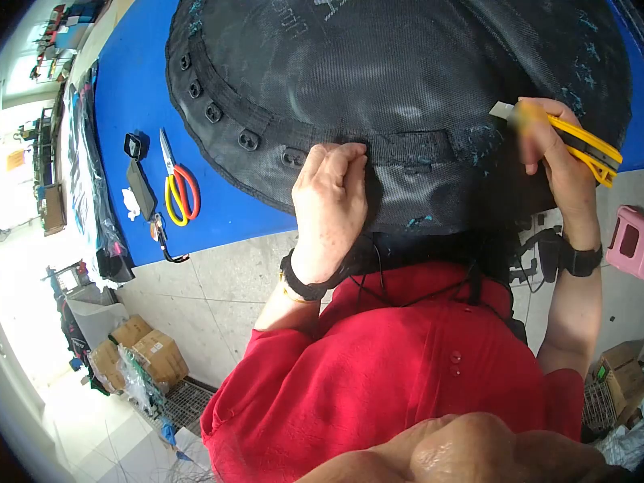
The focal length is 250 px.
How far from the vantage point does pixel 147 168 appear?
0.46 meters

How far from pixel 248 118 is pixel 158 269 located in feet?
7.11

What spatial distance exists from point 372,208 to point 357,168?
0.07 meters

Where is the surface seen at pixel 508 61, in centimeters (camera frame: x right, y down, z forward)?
(21.9, -21.4, 16.8)

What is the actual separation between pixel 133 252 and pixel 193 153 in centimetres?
43.0

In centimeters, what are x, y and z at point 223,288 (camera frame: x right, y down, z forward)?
(-65.6, 31.4, 154.3)

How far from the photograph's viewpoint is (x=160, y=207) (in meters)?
0.47

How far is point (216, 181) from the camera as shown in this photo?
0.38 m

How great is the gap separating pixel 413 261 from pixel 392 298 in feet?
0.23

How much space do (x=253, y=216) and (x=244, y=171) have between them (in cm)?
7.2

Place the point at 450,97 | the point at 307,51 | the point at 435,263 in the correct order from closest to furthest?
the point at 450,97 < the point at 307,51 < the point at 435,263

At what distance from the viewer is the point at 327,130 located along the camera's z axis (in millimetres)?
285

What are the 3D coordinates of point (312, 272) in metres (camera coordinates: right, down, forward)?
(-0.010, 0.034, 0.273)

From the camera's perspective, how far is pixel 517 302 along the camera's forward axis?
886mm

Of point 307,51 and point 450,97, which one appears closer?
point 450,97

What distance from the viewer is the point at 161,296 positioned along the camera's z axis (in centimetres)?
205.8

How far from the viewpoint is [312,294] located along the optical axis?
0.30 m

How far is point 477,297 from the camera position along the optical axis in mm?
314

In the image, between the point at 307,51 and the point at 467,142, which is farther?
the point at 307,51

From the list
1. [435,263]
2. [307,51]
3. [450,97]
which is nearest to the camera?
[450,97]

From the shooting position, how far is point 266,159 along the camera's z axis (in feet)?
1.08

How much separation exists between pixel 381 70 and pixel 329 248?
0.22 meters

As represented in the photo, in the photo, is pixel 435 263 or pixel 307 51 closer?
pixel 307 51
